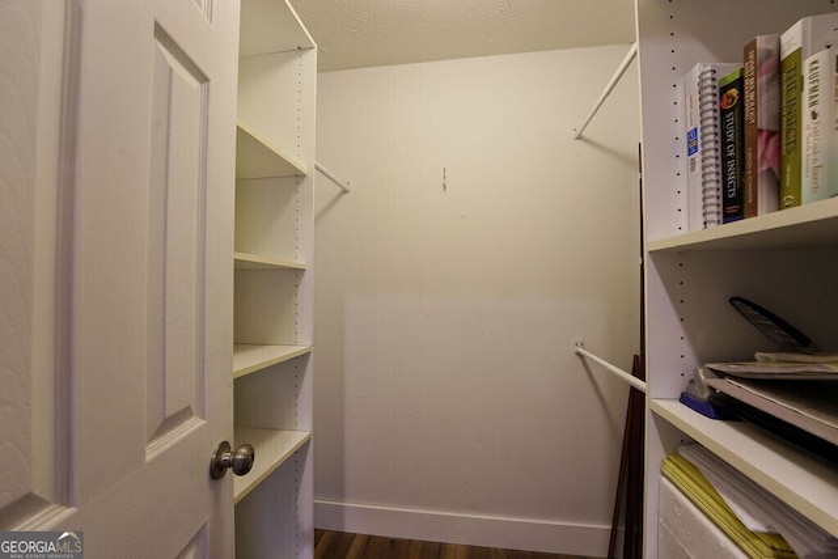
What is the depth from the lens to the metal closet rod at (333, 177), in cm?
158.7
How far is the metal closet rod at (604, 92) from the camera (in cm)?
108.7
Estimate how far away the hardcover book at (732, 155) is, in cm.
62.5
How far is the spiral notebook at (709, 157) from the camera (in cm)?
66.5
